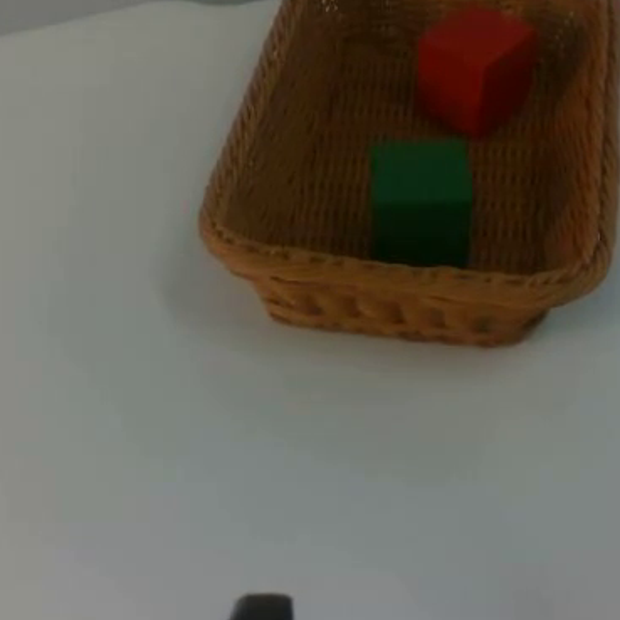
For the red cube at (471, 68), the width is 7.0 centimetres.
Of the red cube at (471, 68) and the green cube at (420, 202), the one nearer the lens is the green cube.
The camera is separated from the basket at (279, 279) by 47.6 centimetres.
